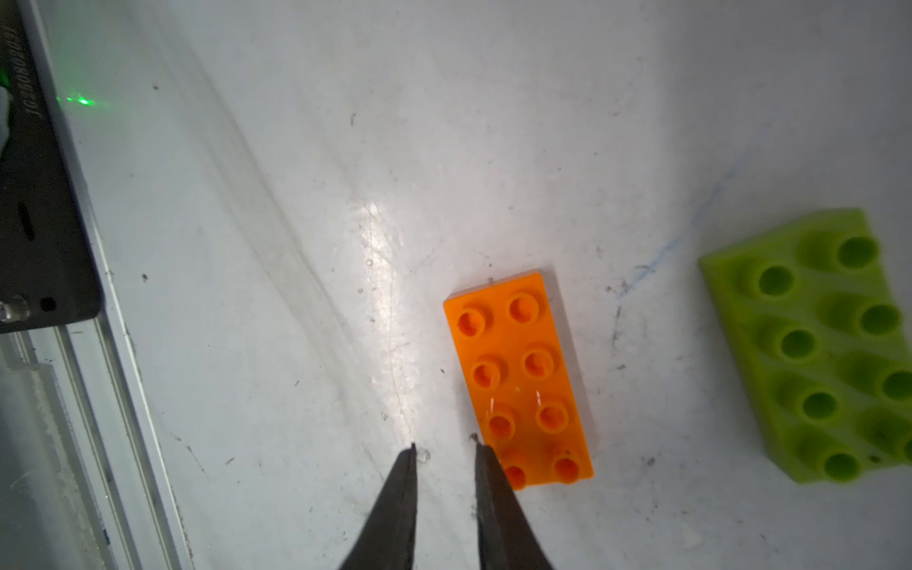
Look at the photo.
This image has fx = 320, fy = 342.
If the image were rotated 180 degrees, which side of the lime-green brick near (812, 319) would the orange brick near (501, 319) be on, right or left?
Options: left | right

right

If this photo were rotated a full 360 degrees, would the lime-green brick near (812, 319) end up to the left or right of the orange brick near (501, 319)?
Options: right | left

right

